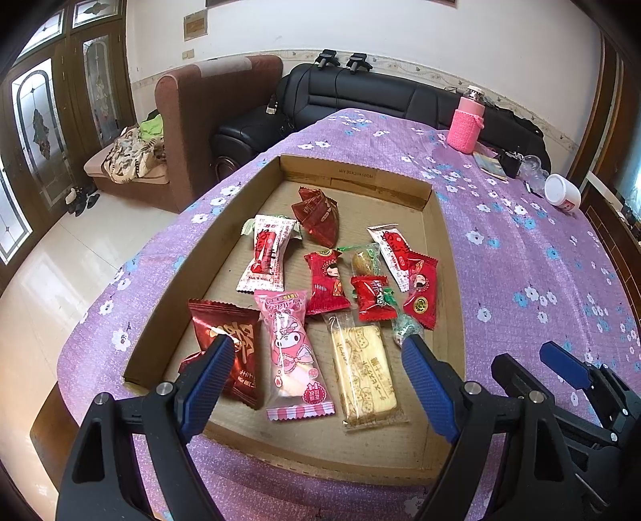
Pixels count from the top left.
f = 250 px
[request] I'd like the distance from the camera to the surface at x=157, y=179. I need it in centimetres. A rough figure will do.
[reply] approximately 122cm
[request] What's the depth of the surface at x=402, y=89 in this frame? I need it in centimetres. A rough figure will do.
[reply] approximately 113cm
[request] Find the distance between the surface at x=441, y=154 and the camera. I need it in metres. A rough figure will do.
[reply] approximately 0.47m
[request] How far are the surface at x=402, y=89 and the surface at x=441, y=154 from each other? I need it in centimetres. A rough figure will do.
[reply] approximately 108cm
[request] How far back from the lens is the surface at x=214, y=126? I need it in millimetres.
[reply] approximately 1137mm
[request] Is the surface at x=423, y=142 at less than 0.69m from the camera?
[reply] yes
